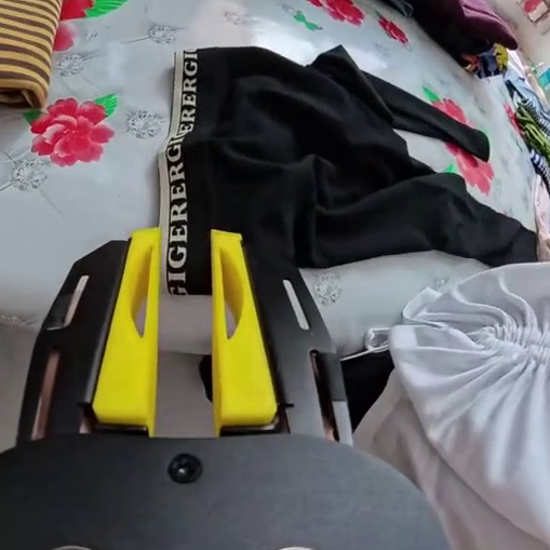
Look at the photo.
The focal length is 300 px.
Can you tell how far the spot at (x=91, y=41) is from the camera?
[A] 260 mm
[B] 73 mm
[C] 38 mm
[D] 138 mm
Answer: A
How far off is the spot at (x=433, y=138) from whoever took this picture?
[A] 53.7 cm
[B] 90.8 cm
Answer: A
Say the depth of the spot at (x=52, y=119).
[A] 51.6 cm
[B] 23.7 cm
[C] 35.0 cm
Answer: B
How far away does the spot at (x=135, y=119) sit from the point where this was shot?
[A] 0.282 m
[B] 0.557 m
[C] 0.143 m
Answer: A
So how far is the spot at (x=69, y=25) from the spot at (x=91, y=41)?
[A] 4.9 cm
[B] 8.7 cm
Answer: A
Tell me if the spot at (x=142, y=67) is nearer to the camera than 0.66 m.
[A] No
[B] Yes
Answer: B
